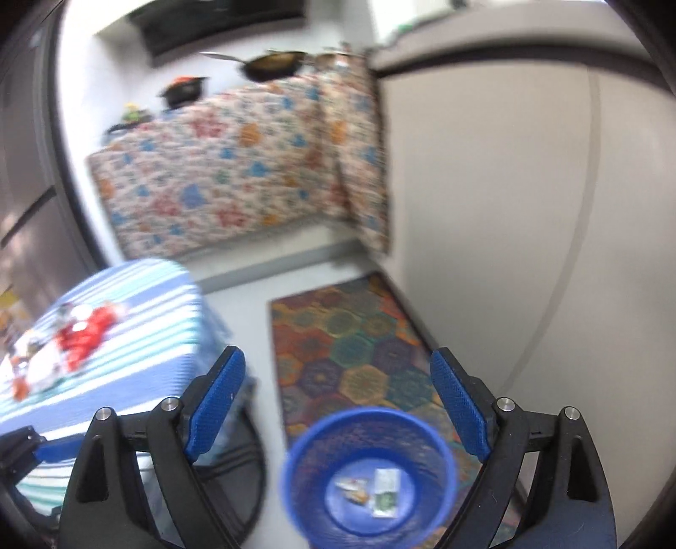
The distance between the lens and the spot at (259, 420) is 61.0 centimeters.
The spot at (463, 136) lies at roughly 32.2 centimeters from the camera.
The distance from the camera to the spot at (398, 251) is 72.9 centimeters.
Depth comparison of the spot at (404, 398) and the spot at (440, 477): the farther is the spot at (404, 398).
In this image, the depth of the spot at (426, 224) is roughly 53.5 centimeters.
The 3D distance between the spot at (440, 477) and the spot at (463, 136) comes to 53.8 centimeters.
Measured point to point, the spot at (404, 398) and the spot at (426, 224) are 44.3 centimeters apart.
